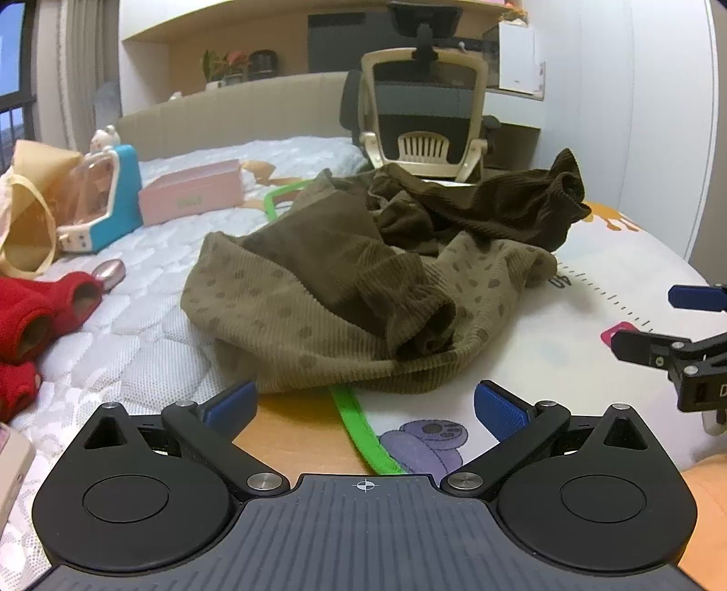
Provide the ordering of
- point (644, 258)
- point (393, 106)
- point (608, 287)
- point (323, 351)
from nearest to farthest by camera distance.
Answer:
1. point (323, 351)
2. point (608, 287)
3. point (644, 258)
4. point (393, 106)

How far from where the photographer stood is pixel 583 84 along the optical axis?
96.7 centimetres

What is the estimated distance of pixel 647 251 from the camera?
39.3cm

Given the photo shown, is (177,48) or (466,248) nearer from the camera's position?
(466,248)

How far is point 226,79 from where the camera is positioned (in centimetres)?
150.6

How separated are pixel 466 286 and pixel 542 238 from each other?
0.338ft

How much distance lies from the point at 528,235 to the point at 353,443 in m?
0.24

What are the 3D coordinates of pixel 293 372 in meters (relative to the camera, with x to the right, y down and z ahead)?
(-0.040, 0.040, 0.186)

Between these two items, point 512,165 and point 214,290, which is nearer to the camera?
point 214,290

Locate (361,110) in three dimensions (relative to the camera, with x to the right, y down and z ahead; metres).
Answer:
(-0.011, -0.730, 1.160)

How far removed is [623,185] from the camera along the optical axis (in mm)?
858

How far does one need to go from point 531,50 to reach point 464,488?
205.6 centimetres

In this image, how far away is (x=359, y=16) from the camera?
57.81 inches

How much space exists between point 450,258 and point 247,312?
0.17 metres

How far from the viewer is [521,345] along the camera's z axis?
0.796ft

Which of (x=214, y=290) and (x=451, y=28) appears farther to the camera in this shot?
(x=451, y=28)

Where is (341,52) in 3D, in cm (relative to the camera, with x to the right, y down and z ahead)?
(-13.7, -143.8, 157.7)

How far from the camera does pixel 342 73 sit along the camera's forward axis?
1.34 m

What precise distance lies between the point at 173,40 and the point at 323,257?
8.113 ft

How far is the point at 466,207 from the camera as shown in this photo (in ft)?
1.11

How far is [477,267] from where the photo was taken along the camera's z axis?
28.2 centimetres

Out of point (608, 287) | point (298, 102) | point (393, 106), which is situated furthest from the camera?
point (298, 102)

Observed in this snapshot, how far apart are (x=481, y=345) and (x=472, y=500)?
165 mm
